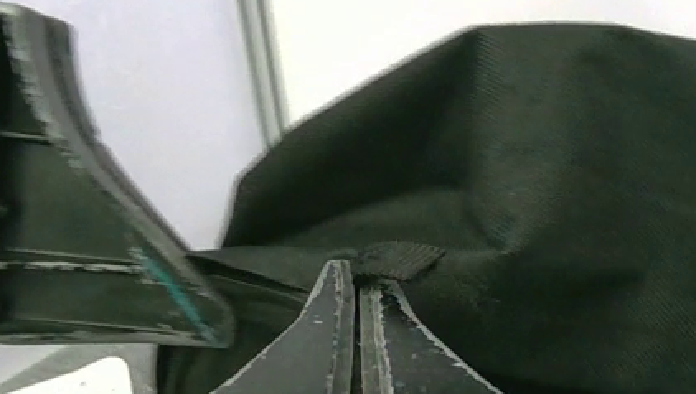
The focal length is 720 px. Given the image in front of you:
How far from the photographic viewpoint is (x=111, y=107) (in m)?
0.769

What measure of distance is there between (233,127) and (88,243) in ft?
2.206

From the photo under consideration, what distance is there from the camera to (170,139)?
0.831 m

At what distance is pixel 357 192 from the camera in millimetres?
213

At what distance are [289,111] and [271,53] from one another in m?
0.076

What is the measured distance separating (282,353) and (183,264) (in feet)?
0.466

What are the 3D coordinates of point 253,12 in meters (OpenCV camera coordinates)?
(-0.110, -0.216, 0.837)

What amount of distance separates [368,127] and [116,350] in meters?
0.582

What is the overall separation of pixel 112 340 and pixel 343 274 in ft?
0.413

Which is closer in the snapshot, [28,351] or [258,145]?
[28,351]

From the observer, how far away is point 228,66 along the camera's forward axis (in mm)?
856

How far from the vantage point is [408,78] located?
20.3 centimetres

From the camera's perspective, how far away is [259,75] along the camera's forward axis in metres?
0.876

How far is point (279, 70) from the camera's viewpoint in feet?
2.879

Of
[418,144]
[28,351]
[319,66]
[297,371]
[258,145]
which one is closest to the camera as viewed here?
[297,371]

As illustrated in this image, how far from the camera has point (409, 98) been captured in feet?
0.668

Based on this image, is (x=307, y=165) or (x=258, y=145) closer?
(x=307, y=165)

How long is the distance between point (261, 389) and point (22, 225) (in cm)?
16.8

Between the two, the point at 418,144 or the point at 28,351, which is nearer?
the point at 418,144

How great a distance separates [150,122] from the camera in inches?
31.79

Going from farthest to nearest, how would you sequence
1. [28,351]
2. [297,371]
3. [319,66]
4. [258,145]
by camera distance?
[258,145] > [319,66] > [28,351] > [297,371]

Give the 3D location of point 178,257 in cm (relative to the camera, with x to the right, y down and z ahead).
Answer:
(-5.4, 2.0, 23.1)

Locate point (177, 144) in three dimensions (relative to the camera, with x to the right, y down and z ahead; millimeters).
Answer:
(-198, -62, 838)
